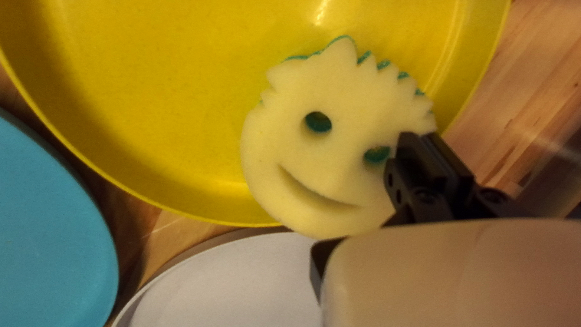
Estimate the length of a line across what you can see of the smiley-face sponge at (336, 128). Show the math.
True size ≈ 9.4 cm
Opposite edges: (288, 227), (373, 56)
Apparent size = √((373 − 288)² + (227 − 56)²) = 191 px
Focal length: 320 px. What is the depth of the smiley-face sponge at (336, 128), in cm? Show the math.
Distance = focal length × true size ÷ apparent size = 320 × 9.4 ÷ 191 = 15.7 cm
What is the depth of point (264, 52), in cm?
17.9
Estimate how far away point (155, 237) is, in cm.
22.4
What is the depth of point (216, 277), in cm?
24.9
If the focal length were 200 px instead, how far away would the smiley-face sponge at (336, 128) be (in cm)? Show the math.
Distance = focal length × true size ÷ apparent size = 200 × 9.4 ÷ 191 = 9.8 cm
